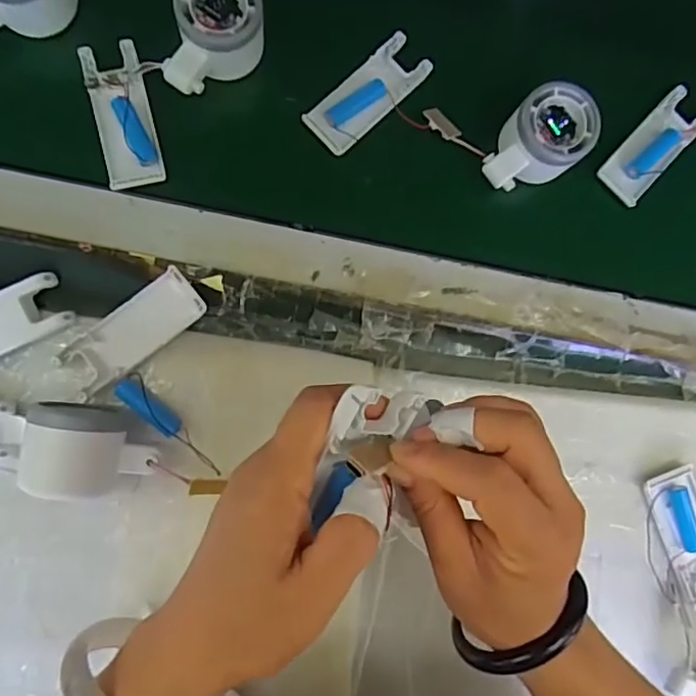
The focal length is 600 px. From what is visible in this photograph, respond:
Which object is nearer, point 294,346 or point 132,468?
point 132,468

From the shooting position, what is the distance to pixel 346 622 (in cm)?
41.6

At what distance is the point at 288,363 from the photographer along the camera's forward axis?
0.428 m

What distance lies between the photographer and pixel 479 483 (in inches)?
9.18

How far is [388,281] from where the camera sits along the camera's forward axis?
1.469 ft

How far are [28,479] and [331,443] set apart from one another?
0.227 m

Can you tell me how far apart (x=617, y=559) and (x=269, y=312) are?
0.325 metres

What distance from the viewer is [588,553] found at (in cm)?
46.0

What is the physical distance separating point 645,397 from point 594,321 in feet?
0.233

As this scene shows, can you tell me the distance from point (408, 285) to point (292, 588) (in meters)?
0.273

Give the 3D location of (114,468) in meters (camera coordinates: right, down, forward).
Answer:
(-0.150, 0.078, 0.383)

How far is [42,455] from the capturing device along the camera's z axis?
14.20 inches

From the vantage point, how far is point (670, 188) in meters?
0.525

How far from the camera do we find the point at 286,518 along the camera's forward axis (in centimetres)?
22.7

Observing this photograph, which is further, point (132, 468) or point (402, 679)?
point (402, 679)

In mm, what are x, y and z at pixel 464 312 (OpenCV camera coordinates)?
(89, -27, 453)

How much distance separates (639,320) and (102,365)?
40.4cm

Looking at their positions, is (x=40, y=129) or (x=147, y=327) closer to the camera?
(x=147, y=327)

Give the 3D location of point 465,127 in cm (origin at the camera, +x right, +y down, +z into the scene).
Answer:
(12.8, -24.1, 64.9)

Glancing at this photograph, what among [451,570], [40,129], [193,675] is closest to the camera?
[193,675]

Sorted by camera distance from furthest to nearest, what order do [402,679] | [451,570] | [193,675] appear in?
[402,679], [451,570], [193,675]

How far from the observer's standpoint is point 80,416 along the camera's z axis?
37.9 centimetres

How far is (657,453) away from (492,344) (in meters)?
0.155
